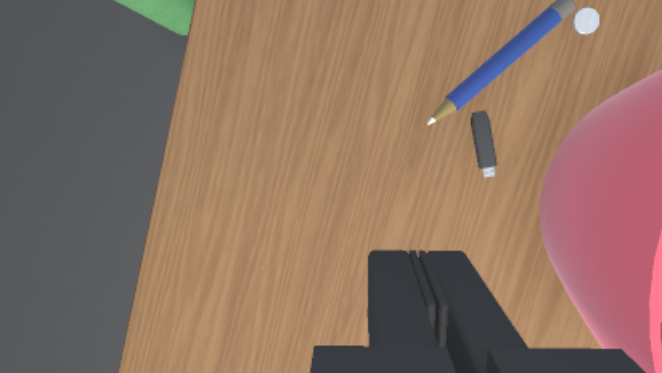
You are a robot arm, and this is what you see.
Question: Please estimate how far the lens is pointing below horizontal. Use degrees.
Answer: 81 deg.

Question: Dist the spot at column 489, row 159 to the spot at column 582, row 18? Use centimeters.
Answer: 12cm.

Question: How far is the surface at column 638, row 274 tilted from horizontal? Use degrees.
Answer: 85 deg.

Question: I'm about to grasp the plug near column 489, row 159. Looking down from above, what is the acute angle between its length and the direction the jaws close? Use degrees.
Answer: 78 deg.

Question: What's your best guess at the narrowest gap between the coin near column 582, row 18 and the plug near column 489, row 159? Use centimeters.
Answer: 9cm.

